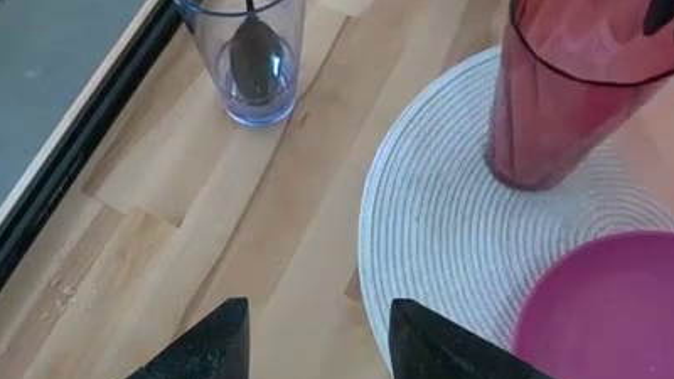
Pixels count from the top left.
closest between the surface at <502, 357> and the surface at <56, 81> ... The surface at <502, 357>.
the surface at <669, 154> camera distance ... 440 mm.
Euclidean the surface at <56, 81>–the surface at <464, 26> ... 1340 mm.
the surface at <71, 120> z-depth ... 423 mm.
straight-line distance the surface at <262, 354> to the surface at <71, 120> ... 242 mm.
